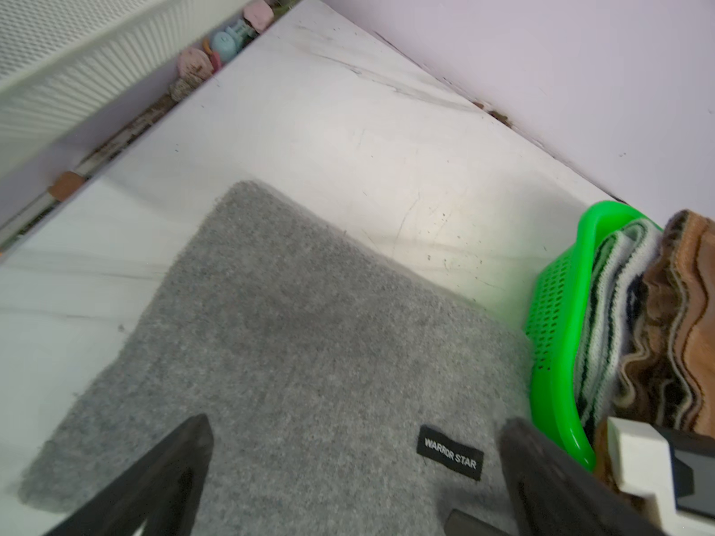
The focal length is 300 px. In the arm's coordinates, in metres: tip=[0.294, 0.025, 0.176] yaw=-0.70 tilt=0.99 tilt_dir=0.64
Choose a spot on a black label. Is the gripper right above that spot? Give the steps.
Black label: pixel (457, 456)
Going straight down, the gripper lands at: (302, 432)
Offset right in the image ≈ 0.114 m
Offset up in the image ≈ -0.016 m
Image right, in the arm's axes = (cos(yaw), sin(yaw)) = (cos(-0.70), sin(-0.70)) = (0.765, -0.644)
Image up, in the arm's axes = (-sin(yaw), cos(yaw)) = (0.644, 0.765)
Move = offset right × image right + offset up × image up = 0.114 × (0.765, -0.644) + (-0.016) × (0.644, 0.765) = (0.077, -0.086) m
Target = tip + move = (0.294, 0.025) + (0.077, -0.086) = (0.371, -0.061) m
Distance to move = √(0.077² + (-0.086)²) = 0.115 m
Lined up (within 0.02 m)? 0.115 ≥ 0.02, so no
